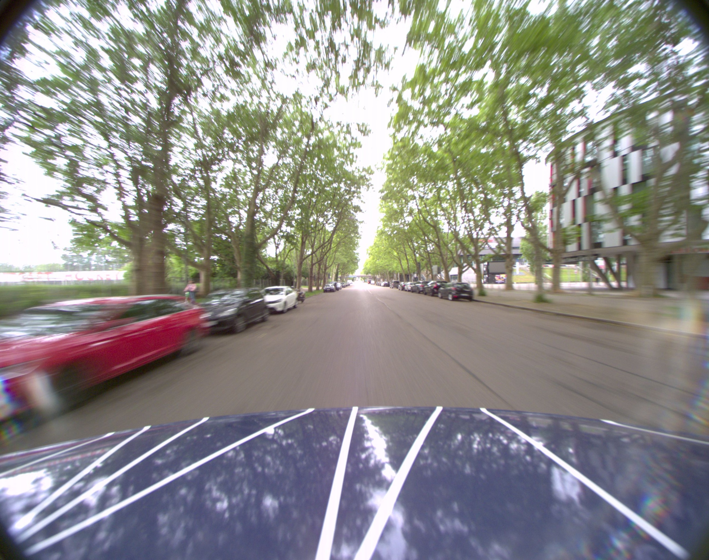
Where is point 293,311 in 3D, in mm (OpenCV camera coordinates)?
(-3735, 1725, 14908)

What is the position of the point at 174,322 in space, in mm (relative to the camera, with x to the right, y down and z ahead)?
(-3947, 870, 5434)

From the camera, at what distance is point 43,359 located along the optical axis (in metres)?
3.10

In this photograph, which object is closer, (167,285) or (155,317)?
(155,317)

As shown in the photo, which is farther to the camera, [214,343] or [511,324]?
[511,324]

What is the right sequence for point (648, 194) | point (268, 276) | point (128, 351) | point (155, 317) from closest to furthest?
1. point (128, 351)
2. point (155, 317)
3. point (648, 194)
4. point (268, 276)

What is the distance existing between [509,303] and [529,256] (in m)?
50.5

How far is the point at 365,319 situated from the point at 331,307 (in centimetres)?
559

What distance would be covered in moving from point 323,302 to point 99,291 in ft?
50.2

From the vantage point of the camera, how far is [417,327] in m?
9.30

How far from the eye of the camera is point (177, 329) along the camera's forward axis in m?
5.41

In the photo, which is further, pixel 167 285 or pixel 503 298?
pixel 503 298

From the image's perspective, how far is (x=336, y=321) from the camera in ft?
35.1

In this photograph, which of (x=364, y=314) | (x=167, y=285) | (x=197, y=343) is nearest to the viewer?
(x=197, y=343)

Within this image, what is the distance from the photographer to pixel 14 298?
12.3 meters

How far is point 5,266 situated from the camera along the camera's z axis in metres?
24.4

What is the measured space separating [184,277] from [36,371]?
2031 centimetres

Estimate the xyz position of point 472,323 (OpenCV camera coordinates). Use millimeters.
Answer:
(4740, 1668, 10088)

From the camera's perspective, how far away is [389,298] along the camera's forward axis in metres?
24.8

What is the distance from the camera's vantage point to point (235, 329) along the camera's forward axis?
7.98m

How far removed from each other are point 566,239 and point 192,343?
2982cm

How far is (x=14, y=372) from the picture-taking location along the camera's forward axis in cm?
283

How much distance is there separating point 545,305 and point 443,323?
368 inches
